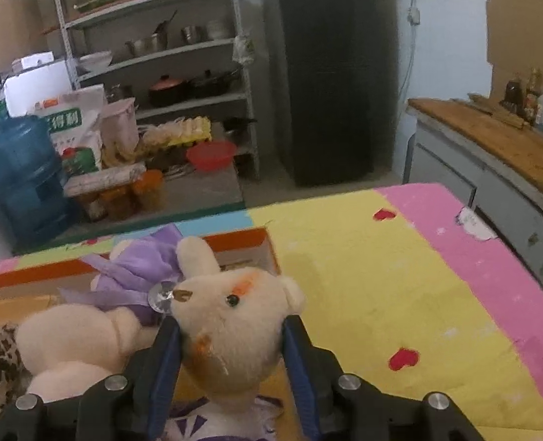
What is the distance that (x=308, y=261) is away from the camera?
0.740 ft

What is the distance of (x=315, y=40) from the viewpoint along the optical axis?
56.08 inches

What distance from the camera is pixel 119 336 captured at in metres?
0.103

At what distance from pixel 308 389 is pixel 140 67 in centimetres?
209.0

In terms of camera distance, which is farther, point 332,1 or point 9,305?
point 332,1

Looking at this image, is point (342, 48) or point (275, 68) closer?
point (342, 48)

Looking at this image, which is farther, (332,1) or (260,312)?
(332,1)

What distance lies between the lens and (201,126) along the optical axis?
1315 millimetres

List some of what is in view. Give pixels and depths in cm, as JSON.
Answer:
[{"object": "patterned tablecloth", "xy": [411, 295], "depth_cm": 19.0}, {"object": "cream teddy bear", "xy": [231, 320], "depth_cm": 10.2}]

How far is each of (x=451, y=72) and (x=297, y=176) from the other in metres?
1.108

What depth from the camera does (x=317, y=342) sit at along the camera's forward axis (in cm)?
16.8

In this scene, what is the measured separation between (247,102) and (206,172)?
0.902 m

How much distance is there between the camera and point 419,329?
0.167 meters

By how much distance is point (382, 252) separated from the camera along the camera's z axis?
8.95 inches

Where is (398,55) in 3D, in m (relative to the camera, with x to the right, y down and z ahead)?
(0.796, -1.009, 1.568)

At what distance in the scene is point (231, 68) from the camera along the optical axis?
6.114 ft

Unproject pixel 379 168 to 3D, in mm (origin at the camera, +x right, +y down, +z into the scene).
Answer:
(738, -356, 1993)

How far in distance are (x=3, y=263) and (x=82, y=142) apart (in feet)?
3.095
